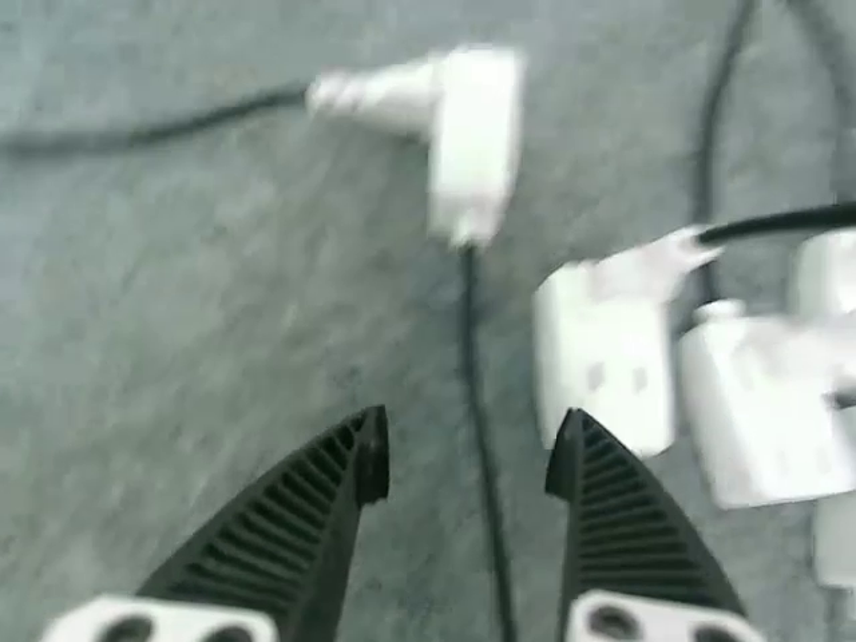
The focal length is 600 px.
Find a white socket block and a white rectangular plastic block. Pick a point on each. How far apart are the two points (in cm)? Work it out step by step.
White socket block: pixel (765, 424), depth: about 15.7 cm
White rectangular plastic block: pixel (602, 348), depth: about 15.1 cm
Offset across the image: about 4.8 cm
Depth offset = 15.7 - 15.1 = 0.6 cm
Total distance = sqrt(offset across the image^2 + depth offset^2) = sqrt(4.8^2 + 0.6^2) = 4.8 cm
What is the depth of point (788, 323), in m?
0.169
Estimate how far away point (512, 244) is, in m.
0.177
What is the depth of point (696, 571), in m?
0.085
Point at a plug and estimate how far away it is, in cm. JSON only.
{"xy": [456, 99], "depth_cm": 15.4}
